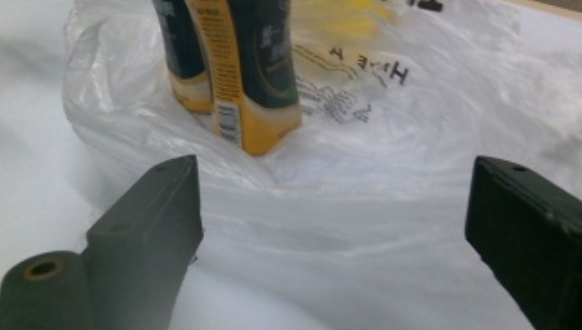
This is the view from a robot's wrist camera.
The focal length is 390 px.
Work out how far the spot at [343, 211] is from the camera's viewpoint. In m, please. About 0.212 m.
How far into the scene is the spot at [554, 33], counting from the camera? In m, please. About 0.349 m.
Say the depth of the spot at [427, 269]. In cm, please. About 19.3 cm.
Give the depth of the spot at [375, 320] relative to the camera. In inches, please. About 7.0 in.
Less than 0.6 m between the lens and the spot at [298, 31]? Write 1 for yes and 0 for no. 1
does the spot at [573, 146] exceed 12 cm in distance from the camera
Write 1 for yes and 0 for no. 1
